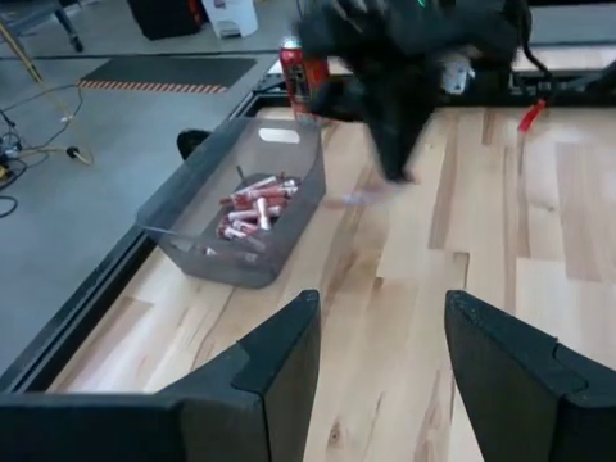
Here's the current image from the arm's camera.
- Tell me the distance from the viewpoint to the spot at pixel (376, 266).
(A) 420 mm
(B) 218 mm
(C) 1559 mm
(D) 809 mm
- A
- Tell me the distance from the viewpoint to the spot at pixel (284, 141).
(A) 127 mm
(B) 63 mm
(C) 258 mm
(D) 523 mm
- D
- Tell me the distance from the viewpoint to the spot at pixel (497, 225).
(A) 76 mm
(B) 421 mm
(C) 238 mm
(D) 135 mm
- B
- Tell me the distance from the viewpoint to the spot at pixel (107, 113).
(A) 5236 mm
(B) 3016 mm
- B
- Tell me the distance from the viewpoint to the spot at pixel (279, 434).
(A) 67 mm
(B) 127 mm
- A
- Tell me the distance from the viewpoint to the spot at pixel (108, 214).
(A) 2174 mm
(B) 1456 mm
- A
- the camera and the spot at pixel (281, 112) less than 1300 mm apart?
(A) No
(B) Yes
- B
